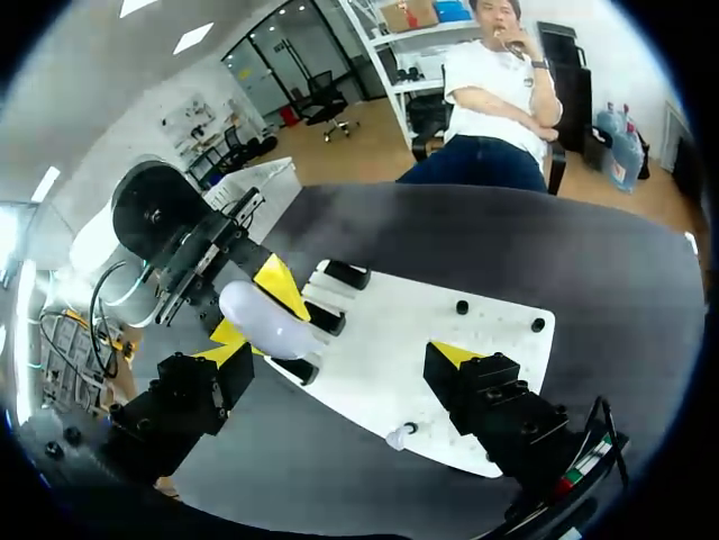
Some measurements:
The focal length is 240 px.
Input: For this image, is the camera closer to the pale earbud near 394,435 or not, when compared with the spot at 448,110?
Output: Yes.
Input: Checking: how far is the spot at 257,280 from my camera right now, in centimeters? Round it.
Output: I'd estimate 13 centimeters.
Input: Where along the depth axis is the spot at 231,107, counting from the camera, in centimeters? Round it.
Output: Roughly 361 centimeters.
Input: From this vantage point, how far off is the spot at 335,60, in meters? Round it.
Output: Roughly 2.77 meters.
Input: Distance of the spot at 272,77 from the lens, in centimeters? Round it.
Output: 328 centimeters from the camera.
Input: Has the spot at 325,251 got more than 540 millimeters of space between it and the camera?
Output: No.
